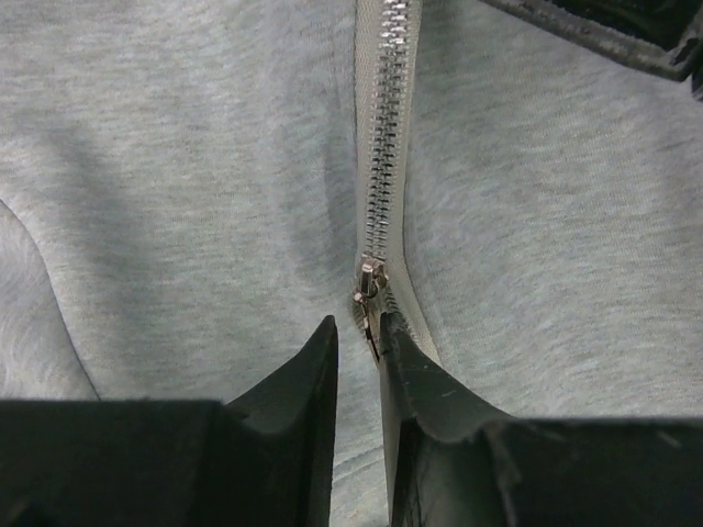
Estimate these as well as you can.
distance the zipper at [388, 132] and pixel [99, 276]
5.0in.

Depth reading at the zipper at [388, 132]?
4.9in.

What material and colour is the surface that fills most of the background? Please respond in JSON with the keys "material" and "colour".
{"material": "fabric", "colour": "grey"}

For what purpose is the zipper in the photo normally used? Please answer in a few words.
Joining two edges of fabric

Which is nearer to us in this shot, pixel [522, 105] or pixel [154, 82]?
Pixel [522, 105].

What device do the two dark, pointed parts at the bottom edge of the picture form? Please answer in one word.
Gripper

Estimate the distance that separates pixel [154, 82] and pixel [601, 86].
6.1in.

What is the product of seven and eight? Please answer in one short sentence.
The product of seven and eight is fifty-six.

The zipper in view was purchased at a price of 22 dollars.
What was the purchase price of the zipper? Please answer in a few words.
22 dollars

